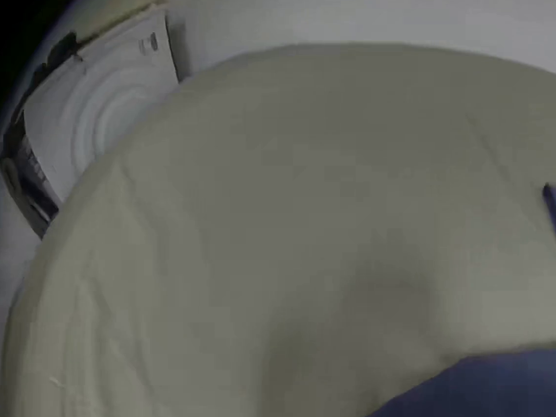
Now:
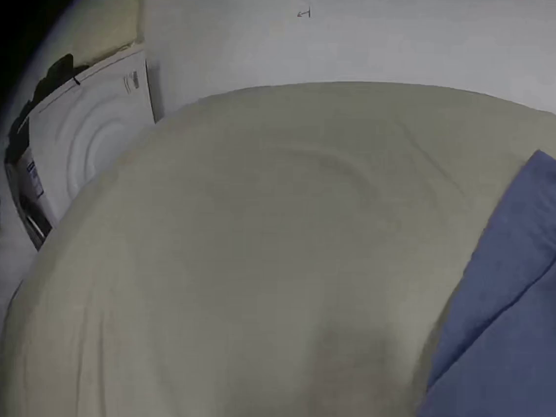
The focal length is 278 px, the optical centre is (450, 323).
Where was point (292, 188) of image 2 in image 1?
[273, 227]
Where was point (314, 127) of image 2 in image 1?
[339, 102]
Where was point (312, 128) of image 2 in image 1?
[335, 103]
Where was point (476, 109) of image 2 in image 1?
out of view
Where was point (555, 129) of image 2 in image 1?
out of view
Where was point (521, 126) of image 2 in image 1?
out of view
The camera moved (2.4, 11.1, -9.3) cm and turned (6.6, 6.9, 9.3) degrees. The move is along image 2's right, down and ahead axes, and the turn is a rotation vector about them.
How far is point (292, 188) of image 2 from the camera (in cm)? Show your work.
In image 1: (273, 227)
Lens distortion: too large to triangulate
Depth ≈ 22.6 cm
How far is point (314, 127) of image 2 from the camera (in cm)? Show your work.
In image 1: (339, 102)
Lens distortion: too large to triangulate
Depth ≈ 32.5 cm
